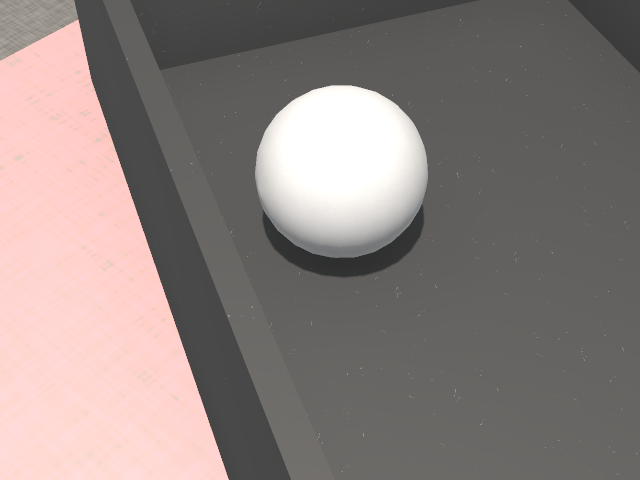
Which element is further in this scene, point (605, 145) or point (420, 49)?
point (420, 49)

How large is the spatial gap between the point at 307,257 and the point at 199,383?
78 mm

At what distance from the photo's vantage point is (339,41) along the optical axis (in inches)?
19.30

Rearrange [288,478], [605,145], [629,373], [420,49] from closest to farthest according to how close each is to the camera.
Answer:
1. [288,478]
2. [629,373]
3. [605,145]
4. [420,49]

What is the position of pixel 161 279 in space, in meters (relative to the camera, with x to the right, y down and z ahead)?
(-0.062, 0.015, 0.377)

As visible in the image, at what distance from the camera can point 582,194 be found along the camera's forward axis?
0.414m

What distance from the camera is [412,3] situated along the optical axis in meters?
0.501

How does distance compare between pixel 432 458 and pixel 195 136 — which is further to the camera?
pixel 195 136

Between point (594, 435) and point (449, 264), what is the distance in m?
0.090

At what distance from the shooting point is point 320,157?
1.124 feet

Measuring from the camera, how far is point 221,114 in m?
0.451

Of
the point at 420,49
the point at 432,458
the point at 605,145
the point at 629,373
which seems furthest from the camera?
the point at 420,49

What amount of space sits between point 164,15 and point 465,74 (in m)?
0.147

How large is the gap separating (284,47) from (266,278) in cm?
15.4

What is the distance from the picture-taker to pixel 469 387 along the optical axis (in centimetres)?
34.6

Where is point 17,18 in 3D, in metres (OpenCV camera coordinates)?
(-0.565, -0.413, 1.801)

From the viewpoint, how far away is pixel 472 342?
1.180 feet

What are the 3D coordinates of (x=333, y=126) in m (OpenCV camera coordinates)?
(0.005, -0.041, 0.345)

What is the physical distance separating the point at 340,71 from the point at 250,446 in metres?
0.270

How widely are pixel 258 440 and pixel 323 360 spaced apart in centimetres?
13.2

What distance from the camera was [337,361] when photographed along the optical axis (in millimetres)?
354

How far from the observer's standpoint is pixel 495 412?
0.339m
